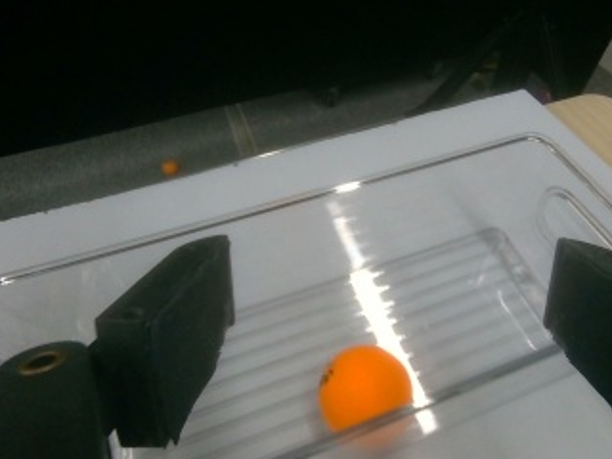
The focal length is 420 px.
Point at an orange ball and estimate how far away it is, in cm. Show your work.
Position in the image: (364, 389)
Opposite edges: (320, 399), (402, 366)
Apparent size = √((402 − 320)² + (399 − 366)²) = 88 px
Physical size ≈ 3.6 cm
Distance = focal length × physical size / apparent size = 420 × 3.6 / 88 = 17.2 cm
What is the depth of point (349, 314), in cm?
22.2
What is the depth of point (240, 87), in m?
1.160
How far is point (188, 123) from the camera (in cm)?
128.5
